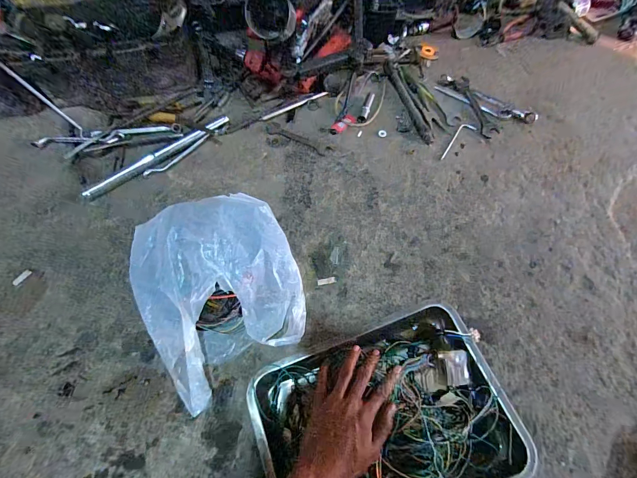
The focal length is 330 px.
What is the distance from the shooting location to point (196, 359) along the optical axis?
510 mm

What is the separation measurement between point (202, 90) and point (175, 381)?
0.624 m

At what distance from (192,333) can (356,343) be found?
0.260m

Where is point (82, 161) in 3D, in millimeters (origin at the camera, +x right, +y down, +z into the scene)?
(-499, -163, 692)

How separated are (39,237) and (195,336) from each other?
16.42 inches

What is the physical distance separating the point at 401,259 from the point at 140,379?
0.499 m

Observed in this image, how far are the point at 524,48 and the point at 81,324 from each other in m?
1.157

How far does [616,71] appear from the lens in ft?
2.575

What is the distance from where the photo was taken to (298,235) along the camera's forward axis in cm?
63.7

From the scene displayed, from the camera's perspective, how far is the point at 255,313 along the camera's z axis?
21.18 inches

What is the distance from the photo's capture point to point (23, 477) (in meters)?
0.485

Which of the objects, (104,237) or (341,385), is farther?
(104,237)

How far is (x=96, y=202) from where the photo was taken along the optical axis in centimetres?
66.8

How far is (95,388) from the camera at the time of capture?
53.8 cm

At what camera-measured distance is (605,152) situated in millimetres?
701

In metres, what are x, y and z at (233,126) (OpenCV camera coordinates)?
(-0.190, -0.252, 0.733)

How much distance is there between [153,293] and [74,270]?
22.6 centimetres

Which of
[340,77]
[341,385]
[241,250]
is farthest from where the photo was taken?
[340,77]

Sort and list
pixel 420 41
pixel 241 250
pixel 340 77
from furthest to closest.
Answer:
1. pixel 420 41
2. pixel 340 77
3. pixel 241 250

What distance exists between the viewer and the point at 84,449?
1.635 ft

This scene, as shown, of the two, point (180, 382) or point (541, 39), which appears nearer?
point (180, 382)

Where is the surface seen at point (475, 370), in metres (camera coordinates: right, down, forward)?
(0.241, 0.201, 0.501)

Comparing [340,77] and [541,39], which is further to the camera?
[541,39]
